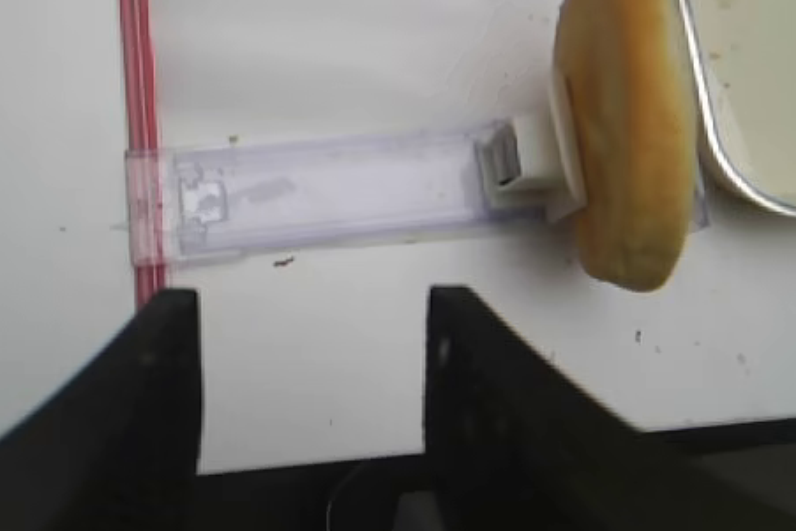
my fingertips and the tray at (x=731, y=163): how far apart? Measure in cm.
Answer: Approx. 23.0 cm
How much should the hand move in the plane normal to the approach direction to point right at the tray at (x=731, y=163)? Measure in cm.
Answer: Right by 14.6 cm / down by 4.3 cm
